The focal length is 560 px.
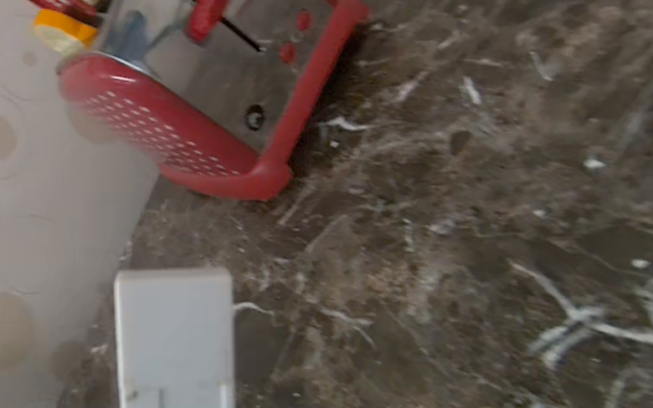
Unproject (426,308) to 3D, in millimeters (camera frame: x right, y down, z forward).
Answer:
(54, 58, 343)

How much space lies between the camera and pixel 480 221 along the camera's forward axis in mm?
349

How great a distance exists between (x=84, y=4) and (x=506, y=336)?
15.93 inches

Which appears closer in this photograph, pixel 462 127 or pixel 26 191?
pixel 462 127

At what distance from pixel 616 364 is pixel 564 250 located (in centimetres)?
5.8

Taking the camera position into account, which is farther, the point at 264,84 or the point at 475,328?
the point at 264,84

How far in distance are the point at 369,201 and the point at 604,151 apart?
0.15m

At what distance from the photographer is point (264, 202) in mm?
520

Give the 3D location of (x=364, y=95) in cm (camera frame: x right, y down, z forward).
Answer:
(2.5, -7.9, 48.4)

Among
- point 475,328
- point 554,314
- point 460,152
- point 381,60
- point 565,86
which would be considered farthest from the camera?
point 381,60

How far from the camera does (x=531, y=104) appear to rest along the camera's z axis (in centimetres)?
36.3

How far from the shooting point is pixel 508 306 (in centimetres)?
31.1

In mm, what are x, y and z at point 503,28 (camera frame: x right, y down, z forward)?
(105, -102, 410)

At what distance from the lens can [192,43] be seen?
430mm

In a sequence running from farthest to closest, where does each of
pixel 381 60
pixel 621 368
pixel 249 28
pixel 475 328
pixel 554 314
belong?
pixel 381 60
pixel 249 28
pixel 475 328
pixel 554 314
pixel 621 368

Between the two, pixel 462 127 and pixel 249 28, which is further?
pixel 249 28

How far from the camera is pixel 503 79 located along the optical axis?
0.39m

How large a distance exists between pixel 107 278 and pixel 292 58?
18.57 inches

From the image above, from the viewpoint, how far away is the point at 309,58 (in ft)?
1.60

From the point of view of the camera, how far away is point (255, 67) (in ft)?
1.51

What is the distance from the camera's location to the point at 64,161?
0.74 metres

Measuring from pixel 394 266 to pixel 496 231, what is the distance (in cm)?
6.4

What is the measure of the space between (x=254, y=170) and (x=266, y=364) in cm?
15.1
